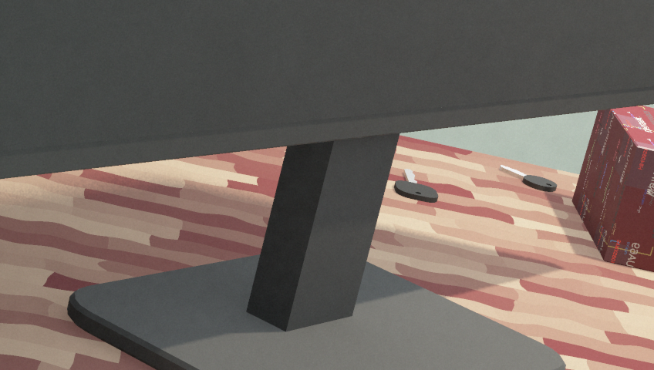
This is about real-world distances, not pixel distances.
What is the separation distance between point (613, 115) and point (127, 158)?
56.4 cm

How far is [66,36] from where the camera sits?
751mm

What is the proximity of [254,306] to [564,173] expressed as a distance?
510 mm

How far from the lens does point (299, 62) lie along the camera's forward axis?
2.879 ft

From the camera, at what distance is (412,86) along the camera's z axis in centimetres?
95.9

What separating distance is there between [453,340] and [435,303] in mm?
52

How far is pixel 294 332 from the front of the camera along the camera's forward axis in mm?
968

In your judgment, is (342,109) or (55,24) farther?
(342,109)

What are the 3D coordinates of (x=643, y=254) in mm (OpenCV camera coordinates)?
(195, 43, 1248)

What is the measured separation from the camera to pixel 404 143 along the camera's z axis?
1411 mm

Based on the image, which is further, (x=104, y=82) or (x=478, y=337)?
(x=478, y=337)

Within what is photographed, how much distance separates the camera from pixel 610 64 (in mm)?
1116

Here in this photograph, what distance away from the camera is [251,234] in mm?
1130

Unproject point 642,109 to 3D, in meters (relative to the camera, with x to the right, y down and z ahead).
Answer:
(0.207, -0.049, 1.335)

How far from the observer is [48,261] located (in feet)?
3.311

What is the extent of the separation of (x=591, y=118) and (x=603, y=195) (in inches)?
131.72

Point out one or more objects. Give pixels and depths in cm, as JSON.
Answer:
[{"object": "key", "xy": [531, 179], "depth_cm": 138.6}]
